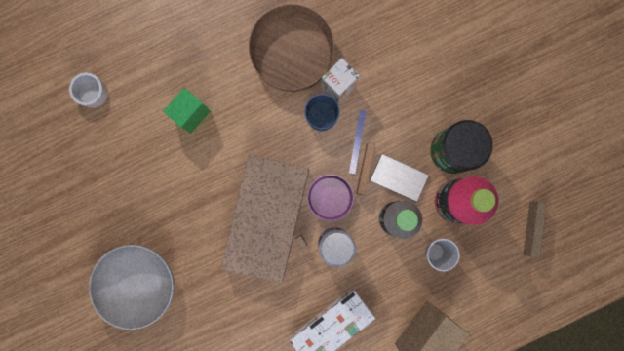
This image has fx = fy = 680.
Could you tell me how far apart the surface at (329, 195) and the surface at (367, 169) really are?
~3.2 inches
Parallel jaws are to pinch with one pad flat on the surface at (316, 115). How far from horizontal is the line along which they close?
~90°
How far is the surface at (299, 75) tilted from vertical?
~90°
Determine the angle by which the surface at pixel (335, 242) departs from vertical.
~90°
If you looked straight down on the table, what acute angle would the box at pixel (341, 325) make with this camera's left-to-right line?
~38°
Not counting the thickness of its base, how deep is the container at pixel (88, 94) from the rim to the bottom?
~1.3 inches
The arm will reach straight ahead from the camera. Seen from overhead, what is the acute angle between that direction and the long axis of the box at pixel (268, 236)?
~14°
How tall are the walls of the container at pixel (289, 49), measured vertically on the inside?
~2.0 inches
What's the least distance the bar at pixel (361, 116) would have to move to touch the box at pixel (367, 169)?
~0.3 inches
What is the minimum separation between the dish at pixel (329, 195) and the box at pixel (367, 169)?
~0.2 inches
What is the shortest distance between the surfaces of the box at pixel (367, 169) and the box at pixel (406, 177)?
~0.2 inches
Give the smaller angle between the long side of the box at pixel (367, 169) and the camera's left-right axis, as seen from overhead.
~78°
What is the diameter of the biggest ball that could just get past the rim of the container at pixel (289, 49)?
~5.2 inches
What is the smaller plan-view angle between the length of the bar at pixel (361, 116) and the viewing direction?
~11°
